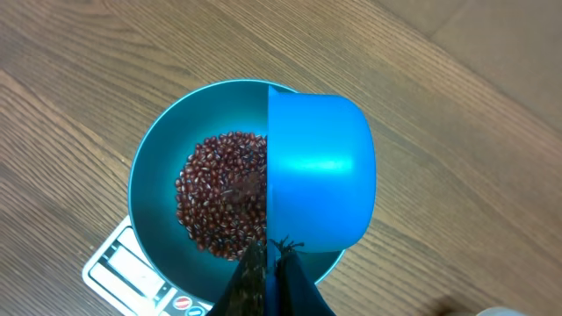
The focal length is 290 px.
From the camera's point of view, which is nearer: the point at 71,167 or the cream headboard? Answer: I can't see the cream headboard here.
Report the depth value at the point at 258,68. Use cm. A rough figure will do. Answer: 35cm
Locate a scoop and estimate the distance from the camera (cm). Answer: 320,171, 10cm
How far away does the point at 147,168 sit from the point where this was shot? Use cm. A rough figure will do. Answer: 21cm
